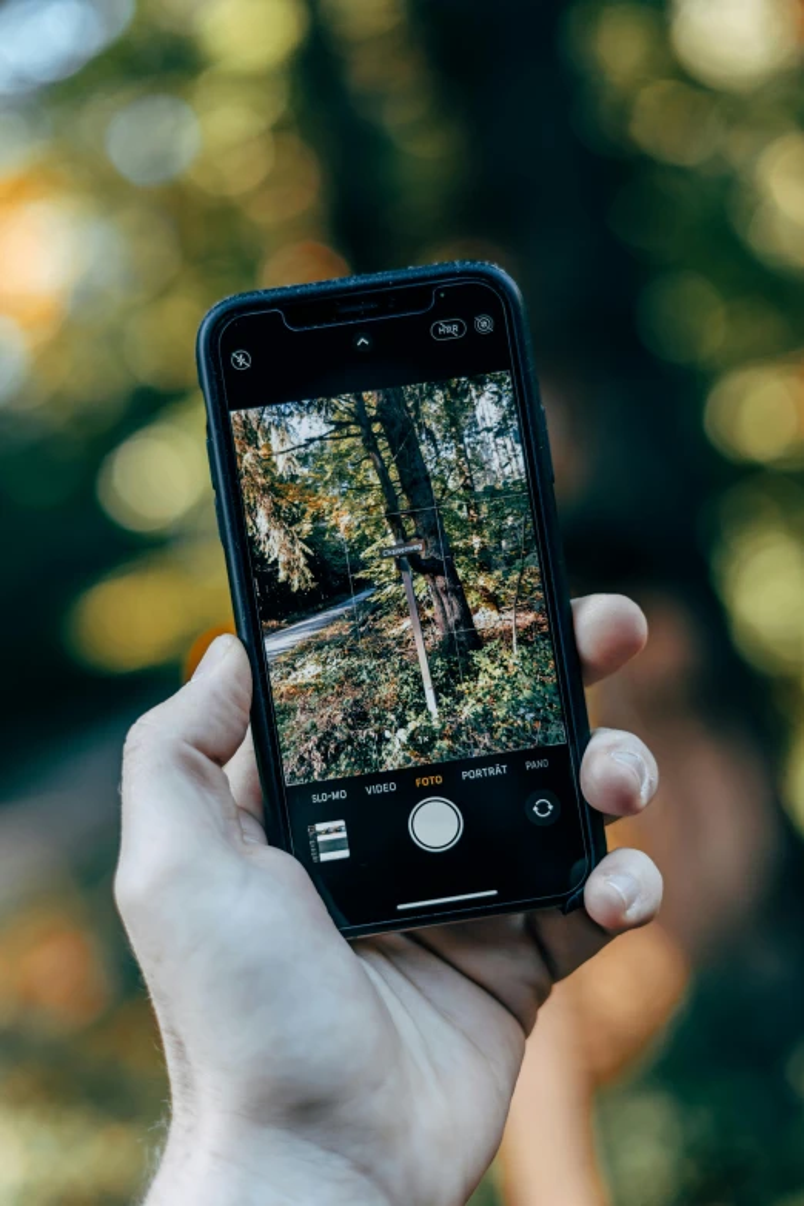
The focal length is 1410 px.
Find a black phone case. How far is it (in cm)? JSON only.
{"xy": [544, 533], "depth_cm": 32.7}
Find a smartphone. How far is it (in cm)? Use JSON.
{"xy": [402, 592], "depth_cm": 32.2}
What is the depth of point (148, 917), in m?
0.296
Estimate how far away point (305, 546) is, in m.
0.323
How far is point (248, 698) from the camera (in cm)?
31.8
